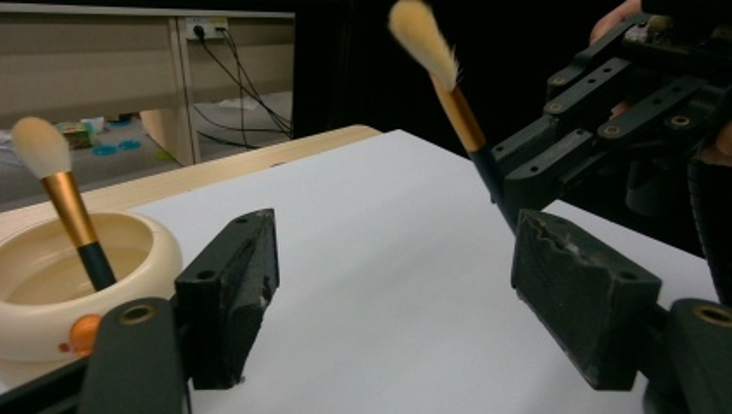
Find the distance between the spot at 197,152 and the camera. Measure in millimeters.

1767

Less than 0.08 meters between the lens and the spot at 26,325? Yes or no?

no

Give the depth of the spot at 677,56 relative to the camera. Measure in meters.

0.158

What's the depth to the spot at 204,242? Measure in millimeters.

377

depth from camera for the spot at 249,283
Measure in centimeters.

8.0

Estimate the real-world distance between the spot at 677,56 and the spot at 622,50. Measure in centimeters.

2.6

